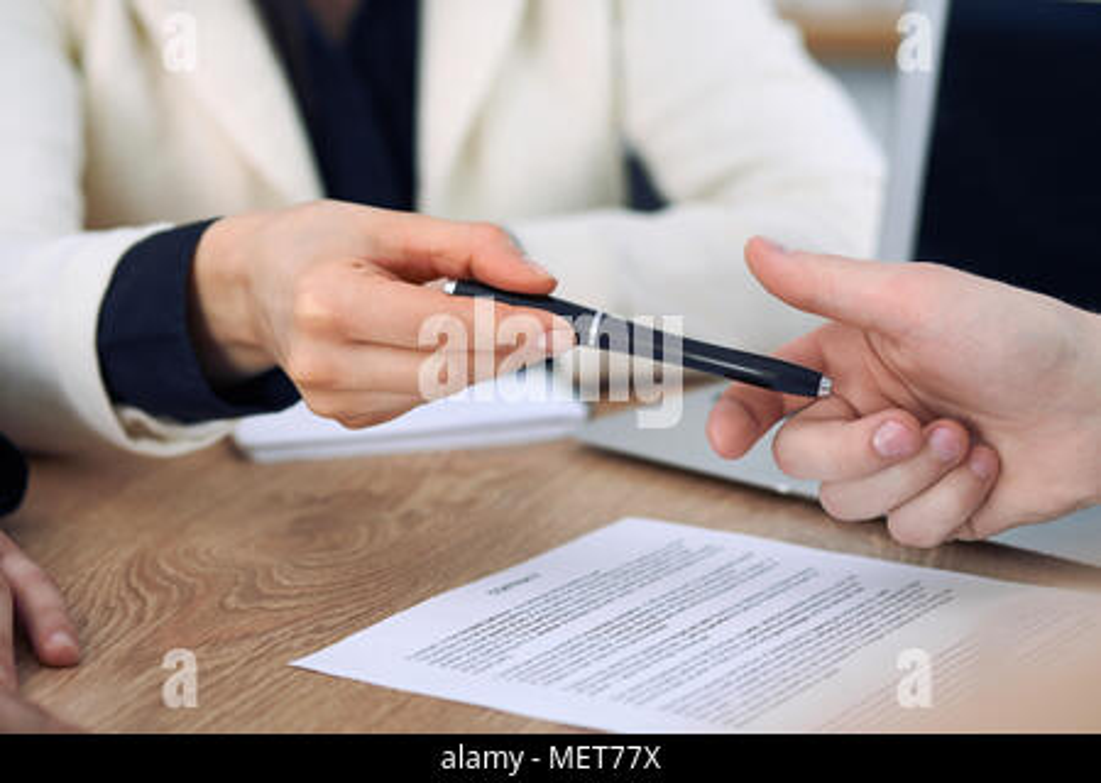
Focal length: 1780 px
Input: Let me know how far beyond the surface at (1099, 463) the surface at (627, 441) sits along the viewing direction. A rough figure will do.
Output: ~6 inches
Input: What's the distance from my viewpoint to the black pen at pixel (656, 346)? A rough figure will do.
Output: ~24 inches
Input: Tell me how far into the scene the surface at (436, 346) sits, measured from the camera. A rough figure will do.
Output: ~24 inches
